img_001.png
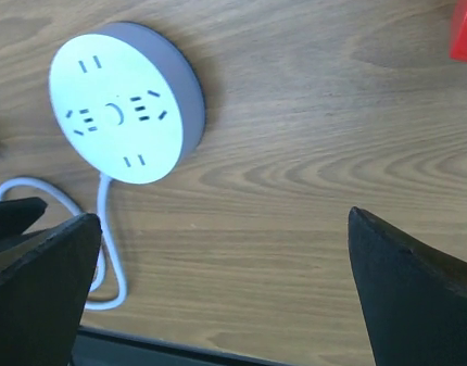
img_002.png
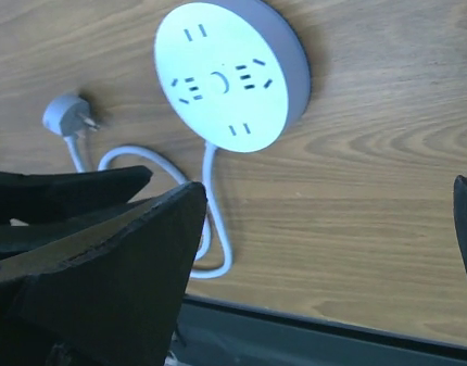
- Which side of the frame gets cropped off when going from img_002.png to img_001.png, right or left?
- left
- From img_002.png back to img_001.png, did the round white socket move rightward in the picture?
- no
